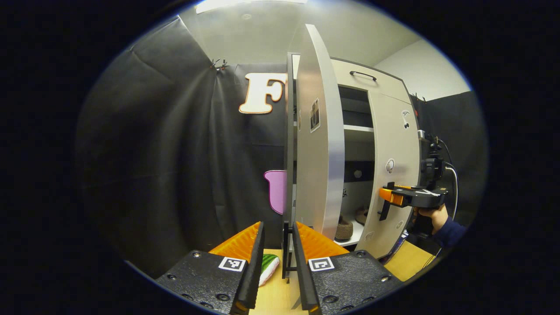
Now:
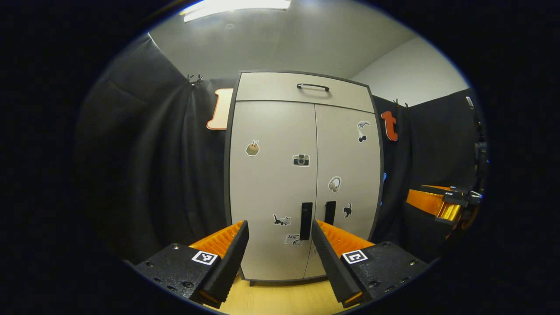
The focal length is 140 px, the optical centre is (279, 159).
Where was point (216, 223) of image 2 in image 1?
[247, 218]
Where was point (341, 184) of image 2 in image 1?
[394, 167]
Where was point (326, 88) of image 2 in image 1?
[373, 78]
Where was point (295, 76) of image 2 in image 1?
[343, 63]
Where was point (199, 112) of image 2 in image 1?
[227, 96]
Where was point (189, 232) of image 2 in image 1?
[218, 229]
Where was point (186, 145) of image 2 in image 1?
[214, 131]
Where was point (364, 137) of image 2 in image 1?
[407, 124]
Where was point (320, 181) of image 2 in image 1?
[380, 163]
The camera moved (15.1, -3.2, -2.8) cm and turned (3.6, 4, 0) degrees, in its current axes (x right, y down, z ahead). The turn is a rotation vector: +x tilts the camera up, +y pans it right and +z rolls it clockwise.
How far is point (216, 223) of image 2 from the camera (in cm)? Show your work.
In image 1: (247, 218)
Lens distortion: too large to triangulate
Depth ≈ 69.6 cm
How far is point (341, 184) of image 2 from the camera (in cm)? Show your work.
In image 1: (394, 167)
Lens distortion: too large to triangulate
Depth ≈ 38.5 cm
